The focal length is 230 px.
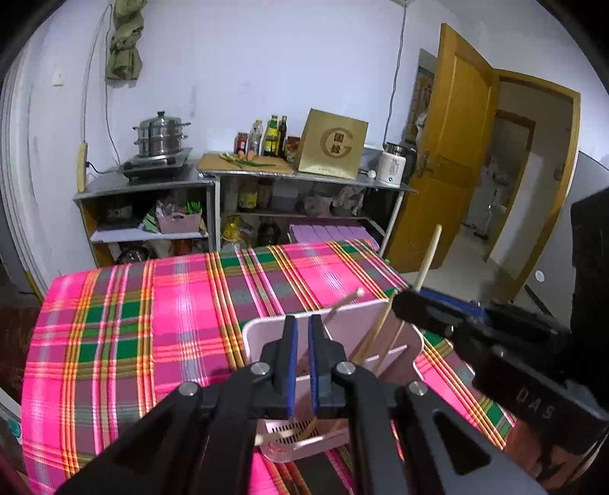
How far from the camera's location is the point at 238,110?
1.122m

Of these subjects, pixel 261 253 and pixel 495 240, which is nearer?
pixel 261 253

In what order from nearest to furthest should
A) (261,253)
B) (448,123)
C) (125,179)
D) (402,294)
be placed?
(402,294), (261,253), (125,179), (448,123)

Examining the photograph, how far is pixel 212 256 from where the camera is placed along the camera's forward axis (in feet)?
1.489

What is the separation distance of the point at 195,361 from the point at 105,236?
110.1 cm

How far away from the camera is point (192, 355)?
0.272 meters

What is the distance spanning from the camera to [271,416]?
0.217ft

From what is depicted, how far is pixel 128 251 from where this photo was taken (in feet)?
3.540

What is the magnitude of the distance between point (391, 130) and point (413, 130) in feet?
0.601

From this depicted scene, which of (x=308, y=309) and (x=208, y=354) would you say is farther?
(x=308, y=309)

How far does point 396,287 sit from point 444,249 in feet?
5.840

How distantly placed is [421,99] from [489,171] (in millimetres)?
2483

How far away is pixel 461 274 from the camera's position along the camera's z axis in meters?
1.983

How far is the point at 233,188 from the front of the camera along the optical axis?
4.150 feet

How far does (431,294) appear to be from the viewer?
4.69 inches

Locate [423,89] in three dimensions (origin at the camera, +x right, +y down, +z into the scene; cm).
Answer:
(92.2, -129.6, 122.6)

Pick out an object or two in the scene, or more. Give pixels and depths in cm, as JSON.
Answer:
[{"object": "pink utensil holder", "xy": [335, 331], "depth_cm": 21.2}]

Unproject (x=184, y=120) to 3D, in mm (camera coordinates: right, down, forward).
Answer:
(-677, -820, 1056)
